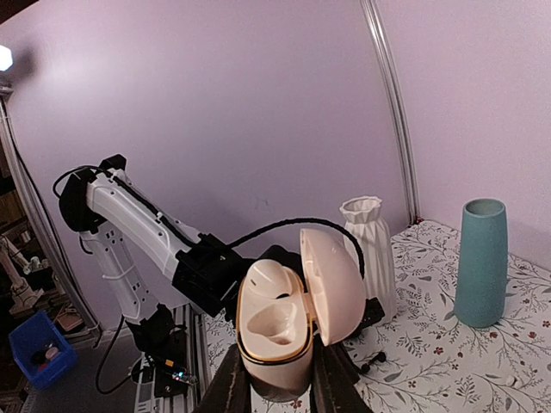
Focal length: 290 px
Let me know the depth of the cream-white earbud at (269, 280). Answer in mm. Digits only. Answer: 93
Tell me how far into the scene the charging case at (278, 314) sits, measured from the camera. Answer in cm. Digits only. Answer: 8.5
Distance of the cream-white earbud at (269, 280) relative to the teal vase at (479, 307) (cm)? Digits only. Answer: 47.0
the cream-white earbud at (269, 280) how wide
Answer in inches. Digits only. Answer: 0.5
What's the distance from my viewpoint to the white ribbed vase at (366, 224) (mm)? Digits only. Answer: 446
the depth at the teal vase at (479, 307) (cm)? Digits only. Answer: 38.6
